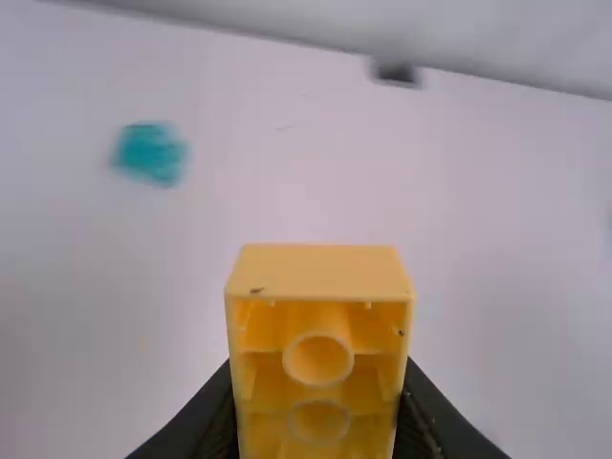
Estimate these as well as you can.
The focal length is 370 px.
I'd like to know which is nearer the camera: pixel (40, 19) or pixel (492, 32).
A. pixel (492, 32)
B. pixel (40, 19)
B
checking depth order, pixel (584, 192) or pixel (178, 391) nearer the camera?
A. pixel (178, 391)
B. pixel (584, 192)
A
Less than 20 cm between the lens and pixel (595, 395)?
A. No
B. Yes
A
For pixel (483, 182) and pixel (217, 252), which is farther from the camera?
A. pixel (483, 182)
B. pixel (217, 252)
A
